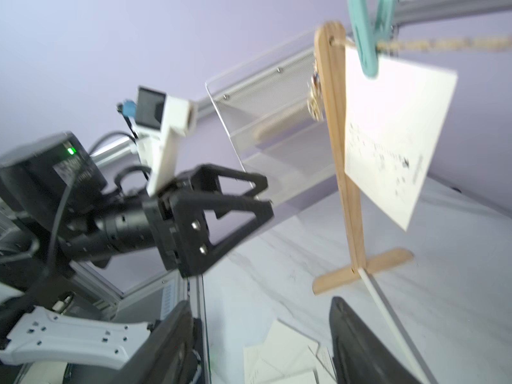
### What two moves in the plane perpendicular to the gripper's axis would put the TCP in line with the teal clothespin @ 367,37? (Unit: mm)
Move the gripper 77mm to the right and 108mm up.

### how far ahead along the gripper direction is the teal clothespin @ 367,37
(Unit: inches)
About 4.7in.

